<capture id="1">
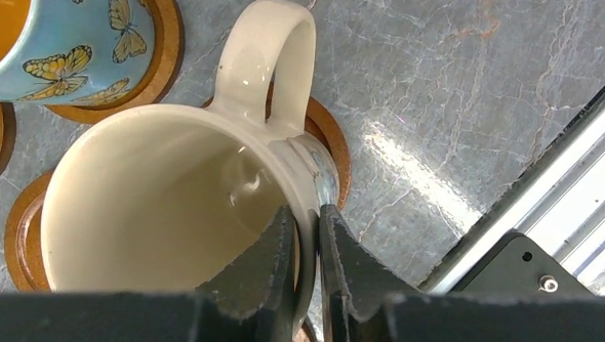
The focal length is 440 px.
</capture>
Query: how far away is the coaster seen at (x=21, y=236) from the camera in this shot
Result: Roughly 294 mm
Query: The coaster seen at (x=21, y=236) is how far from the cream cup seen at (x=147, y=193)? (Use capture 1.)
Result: Roughly 176 mm
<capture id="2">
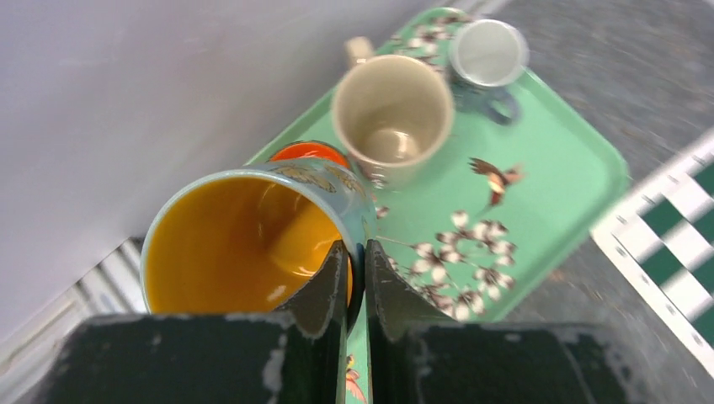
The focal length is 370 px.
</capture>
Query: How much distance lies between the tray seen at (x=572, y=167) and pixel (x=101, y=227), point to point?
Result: Roughly 506 mm
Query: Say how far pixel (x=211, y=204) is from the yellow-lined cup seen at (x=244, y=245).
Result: Roughly 36 mm
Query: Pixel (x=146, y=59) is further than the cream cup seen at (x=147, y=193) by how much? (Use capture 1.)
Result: Roughly 86 mm
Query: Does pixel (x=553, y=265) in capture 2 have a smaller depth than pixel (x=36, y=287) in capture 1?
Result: No
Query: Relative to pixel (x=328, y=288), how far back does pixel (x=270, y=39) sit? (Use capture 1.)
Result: Roughly 56 mm
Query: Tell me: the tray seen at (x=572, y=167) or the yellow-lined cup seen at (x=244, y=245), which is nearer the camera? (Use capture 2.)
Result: The yellow-lined cup
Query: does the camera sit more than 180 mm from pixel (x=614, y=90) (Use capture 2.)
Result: Yes
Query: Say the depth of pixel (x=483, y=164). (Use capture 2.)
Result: Roughly 411 mm
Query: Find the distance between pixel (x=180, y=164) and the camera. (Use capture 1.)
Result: Roughly 185 mm
